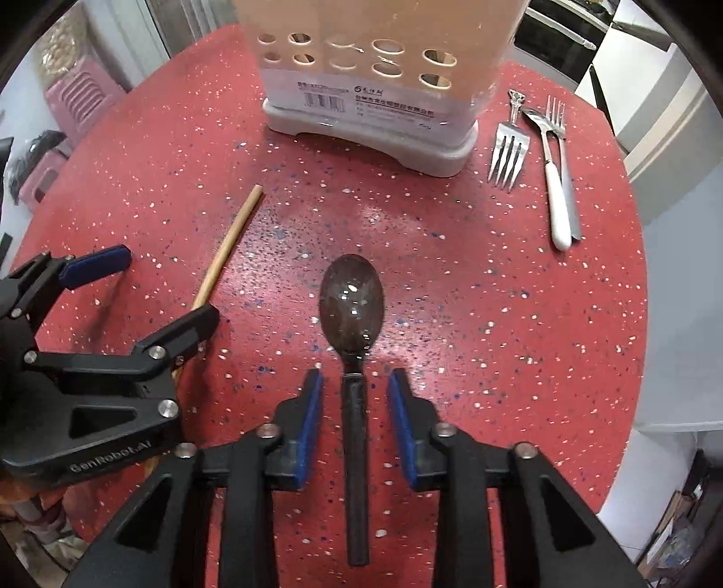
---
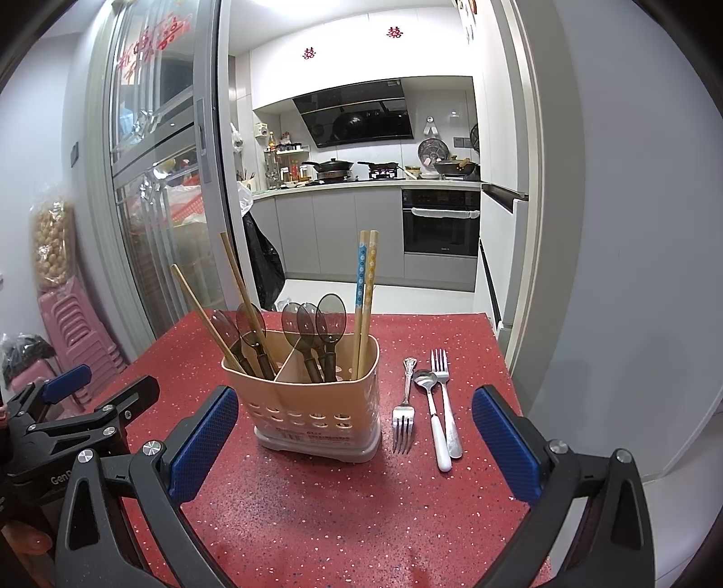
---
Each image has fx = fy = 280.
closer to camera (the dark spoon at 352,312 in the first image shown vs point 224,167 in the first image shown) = dark spoon at 352,312 in the first image shown
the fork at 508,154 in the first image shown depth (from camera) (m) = 0.152
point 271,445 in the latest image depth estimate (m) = 0.304
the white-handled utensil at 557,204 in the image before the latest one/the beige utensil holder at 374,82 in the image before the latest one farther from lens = white-handled utensil
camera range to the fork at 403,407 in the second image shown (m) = 0.335
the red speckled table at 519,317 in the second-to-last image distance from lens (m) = 0.135
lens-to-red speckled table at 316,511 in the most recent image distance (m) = 0.231
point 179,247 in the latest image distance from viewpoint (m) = 0.750
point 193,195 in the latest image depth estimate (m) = 0.691
